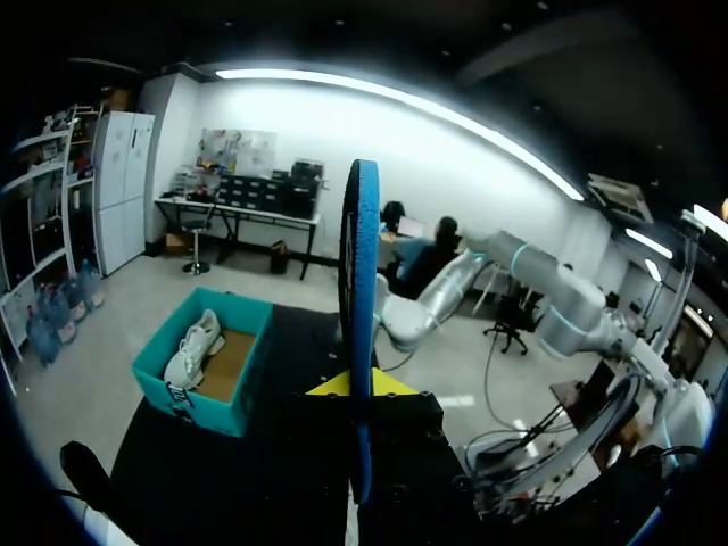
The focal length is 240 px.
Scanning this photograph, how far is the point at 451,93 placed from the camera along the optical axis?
216.0 cm

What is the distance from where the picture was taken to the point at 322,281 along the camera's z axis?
297.5cm

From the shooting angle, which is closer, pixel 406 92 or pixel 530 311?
pixel 406 92

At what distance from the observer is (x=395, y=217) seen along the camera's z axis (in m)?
3.040

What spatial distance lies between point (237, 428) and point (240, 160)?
280.4cm

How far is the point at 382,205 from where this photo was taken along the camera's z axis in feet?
9.938

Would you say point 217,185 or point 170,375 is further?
point 217,185

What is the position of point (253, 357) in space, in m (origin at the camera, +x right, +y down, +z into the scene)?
(-0.276, 0.194, 0.527)

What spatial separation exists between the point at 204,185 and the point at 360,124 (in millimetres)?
2252

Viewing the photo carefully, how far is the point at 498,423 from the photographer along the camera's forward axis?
145.8 centimetres

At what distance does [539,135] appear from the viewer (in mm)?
2326

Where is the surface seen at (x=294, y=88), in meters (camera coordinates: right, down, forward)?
(-0.918, -2.483, 2.288)

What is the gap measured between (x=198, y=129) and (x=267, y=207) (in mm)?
1828

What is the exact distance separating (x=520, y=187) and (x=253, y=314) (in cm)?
393.1

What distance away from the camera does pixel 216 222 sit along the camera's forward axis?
294.4 centimetres

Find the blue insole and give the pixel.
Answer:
[362,296]

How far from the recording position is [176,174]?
2.376 metres

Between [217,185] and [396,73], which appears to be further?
[217,185]
